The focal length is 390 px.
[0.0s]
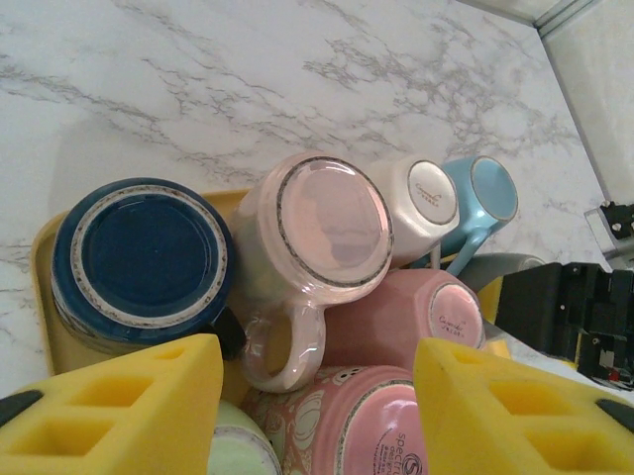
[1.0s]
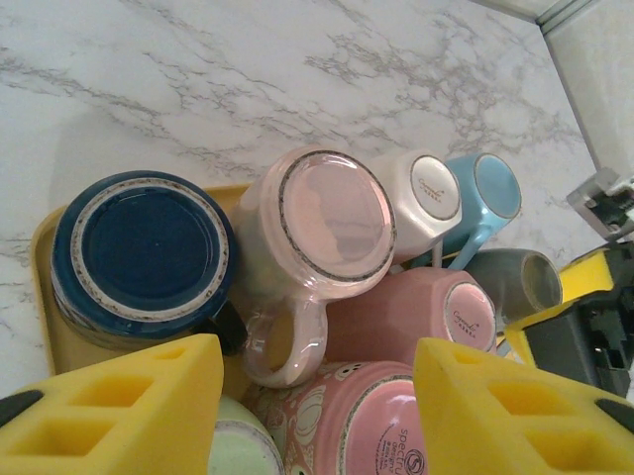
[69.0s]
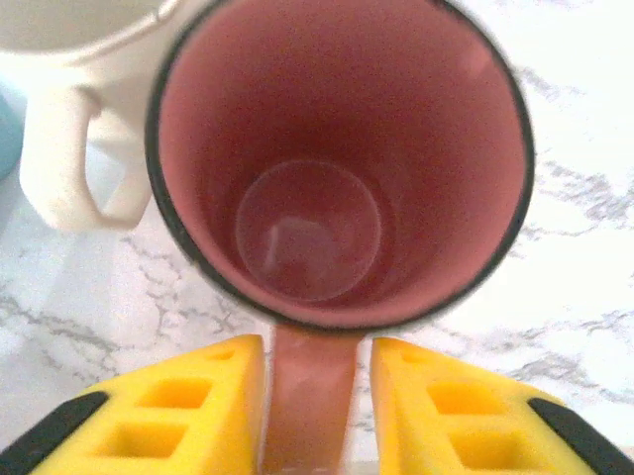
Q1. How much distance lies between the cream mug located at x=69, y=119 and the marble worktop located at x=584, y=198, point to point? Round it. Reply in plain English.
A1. About 0.24 m apart.

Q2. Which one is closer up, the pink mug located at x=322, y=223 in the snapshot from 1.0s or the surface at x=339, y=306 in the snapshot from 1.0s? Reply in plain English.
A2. It's the pink mug located at x=322, y=223 in the snapshot from 1.0s.

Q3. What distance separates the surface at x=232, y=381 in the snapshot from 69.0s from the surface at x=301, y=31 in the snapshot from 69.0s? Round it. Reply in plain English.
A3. Around 0.08 m, point to point.

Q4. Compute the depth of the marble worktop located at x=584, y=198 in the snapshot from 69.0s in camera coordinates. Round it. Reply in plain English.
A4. Estimated at 0.21 m.

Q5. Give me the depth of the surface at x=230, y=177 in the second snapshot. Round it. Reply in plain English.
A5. Around 0.31 m.

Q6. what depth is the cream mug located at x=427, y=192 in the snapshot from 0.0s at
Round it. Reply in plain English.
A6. Close to 0.26 m.

